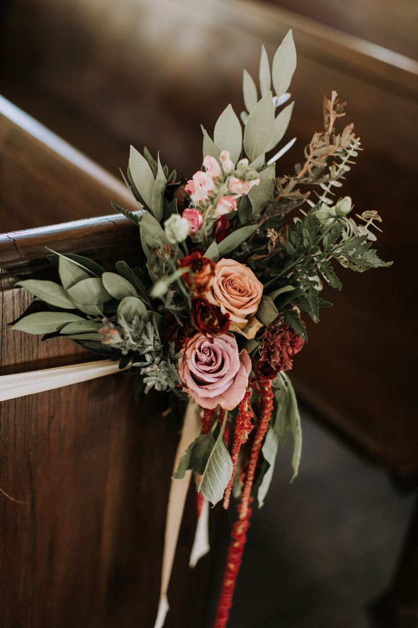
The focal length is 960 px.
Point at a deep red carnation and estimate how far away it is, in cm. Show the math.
Location: (277, 350)
Endpoints: (264, 377), (288, 326)
Size in the image = √((288 - 264)² + (377 - 326)²) = 56 px
Physical size ≈ 4.4 cm
Distance = focal length · physical size / size in the image = 960 · 4.4 / 56 = 75.4 cm
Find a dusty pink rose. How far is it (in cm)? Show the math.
Location: (214, 370)
Endpoints: (197, 333), (232, 409)
Size in the image = √((232 - 197)² + (409 - 333)²) = 84 px
Physical size ≈ 6.3 cm
Distance = focal length · physical size / size in the image = 960 · 6.3 / 84 = 72.0 cm
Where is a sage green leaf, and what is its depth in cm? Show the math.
Location: (216, 471)
Endpoints: (210, 502), (225, 420)
Size in the image = √((225 - 210)² + (502 - 420)²) = 83 px
Physical size ≈ 6.7 cm
Distance = focal length · physical size / size in the image = 960 · 6.7 / 83 = 77.5 cm
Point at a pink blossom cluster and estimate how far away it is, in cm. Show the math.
Location: (218, 188)
Endpoints: (187, 219), (247, 159)
Size in the image = √((247 - 187)² + (219 - 159)²) = 85 px
Physical size ≈ 6.3 cm
Distance = focal length · physical size / size in the image = 960 · 6.3 / 85 = 71.2 cm
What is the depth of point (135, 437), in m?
0.896
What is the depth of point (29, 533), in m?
0.860
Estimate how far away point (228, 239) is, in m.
0.748
